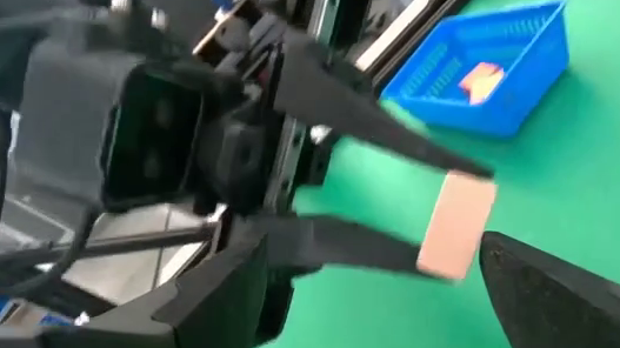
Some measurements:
Prompt: Would the spot at (533, 164) be more than 600 millimetres from the camera in this shot?
Options: Yes | No
Response: No

Prompt: Would you say the spot at (366, 179) or the spot at (340, 290) is farther from the camera?
Options: the spot at (340, 290) | the spot at (366, 179)
Response: the spot at (366, 179)

Prompt: distance from camera to the spot at (108, 134)?
Options: 118 millimetres | 346 millimetres | 69 millimetres | 202 millimetres
Response: 118 millimetres

Prompt: Report the point-to-point distance between the spot at (366, 179) and the spot at (601, 109).
Options: 432 millimetres | 125 millimetres | 233 millimetres
Response: 233 millimetres

Prompt: What is the direct line distance between the spot at (108, 134) and the spot at (340, 290)?
Options: 28 millimetres | 273 millimetres | 127 millimetres | 59 millimetres
Response: 273 millimetres

